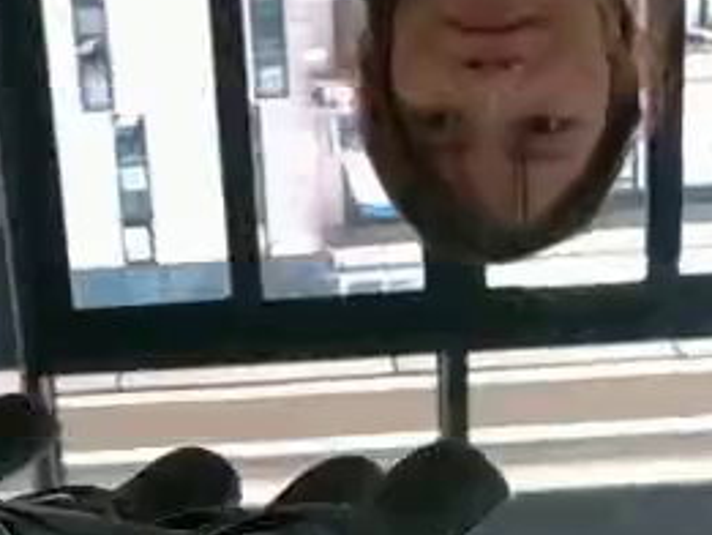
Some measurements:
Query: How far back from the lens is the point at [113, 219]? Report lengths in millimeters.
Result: about 3455 millimeters
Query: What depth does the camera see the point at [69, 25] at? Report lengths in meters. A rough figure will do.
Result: about 3.31 meters
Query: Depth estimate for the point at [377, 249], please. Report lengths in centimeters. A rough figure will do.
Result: about 348 centimeters
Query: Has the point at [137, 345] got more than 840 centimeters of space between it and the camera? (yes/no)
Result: no
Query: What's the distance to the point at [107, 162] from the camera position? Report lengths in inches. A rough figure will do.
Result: about 135 inches
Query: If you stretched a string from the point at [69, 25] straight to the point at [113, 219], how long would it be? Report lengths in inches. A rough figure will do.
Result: about 23 inches
